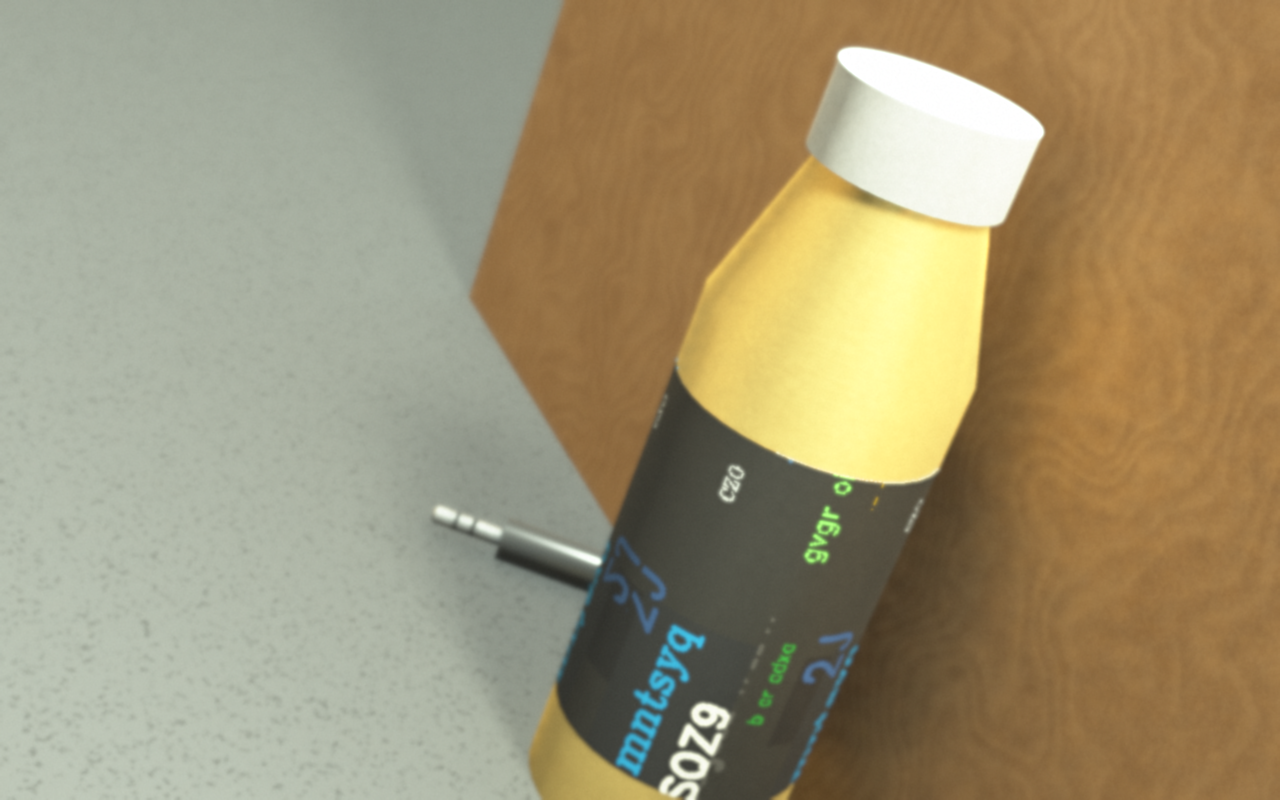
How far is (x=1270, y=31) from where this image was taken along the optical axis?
230 millimetres

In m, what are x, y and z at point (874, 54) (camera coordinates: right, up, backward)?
(0.034, 0.050, -0.257)

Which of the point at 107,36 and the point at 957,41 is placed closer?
the point at 957,41

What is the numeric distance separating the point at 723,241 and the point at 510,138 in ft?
0.827

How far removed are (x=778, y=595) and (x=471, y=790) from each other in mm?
62

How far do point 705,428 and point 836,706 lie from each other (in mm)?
67

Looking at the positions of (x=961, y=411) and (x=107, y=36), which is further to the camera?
(x=107, y=36)

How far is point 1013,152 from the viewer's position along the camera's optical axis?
0.241m

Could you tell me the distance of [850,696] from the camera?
295 millimetres

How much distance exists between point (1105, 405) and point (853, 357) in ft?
0.120

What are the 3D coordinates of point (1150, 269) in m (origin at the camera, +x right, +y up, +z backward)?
(0.070, 0.018, -0.245)

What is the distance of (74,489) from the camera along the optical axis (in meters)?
0.321

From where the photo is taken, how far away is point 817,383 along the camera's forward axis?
245 millimetres

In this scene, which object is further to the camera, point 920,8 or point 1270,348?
point 920,8

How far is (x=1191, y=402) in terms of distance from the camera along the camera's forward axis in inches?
9.27

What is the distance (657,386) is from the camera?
364 millimetres

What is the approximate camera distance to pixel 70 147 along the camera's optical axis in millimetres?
459

